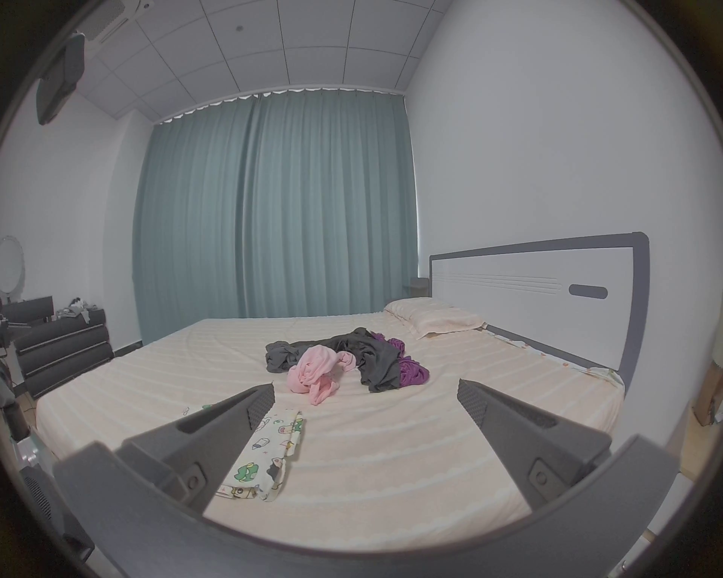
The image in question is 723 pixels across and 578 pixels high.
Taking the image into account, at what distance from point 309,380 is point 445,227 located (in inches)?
55.28

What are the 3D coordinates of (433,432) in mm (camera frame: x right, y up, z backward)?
(158, -307, -346)

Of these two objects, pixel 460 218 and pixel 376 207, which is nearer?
pixel 460 218

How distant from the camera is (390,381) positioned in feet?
1.723

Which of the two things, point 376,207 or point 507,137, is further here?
point 376,207

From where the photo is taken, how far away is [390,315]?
146.7 cm

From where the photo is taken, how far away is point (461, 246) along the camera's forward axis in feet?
4.002

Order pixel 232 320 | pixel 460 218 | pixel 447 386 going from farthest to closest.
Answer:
pixel 232 320 > pixel 460 218 > pixel 447 386

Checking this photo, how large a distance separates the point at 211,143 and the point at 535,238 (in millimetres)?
2899

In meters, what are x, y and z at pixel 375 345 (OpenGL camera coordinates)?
(0.052, -0.193, -0.663)

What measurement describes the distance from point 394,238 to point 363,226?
33.2 centimetres

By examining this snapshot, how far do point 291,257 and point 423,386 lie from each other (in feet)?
5.243

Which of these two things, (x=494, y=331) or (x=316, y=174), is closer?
(x=494, y=331)

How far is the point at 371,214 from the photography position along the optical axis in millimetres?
1830

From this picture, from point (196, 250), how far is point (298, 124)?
1696 millimetres

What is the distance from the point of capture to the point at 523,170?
64.7cm

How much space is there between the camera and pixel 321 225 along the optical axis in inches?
69.50

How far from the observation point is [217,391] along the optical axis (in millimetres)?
483

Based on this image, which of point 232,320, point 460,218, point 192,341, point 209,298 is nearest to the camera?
point 192,341

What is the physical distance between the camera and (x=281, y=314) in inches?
70.48

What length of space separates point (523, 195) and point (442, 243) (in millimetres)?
792

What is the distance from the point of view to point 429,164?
1517mm

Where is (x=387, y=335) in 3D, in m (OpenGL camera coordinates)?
(0.139, -0.238, -1.001)
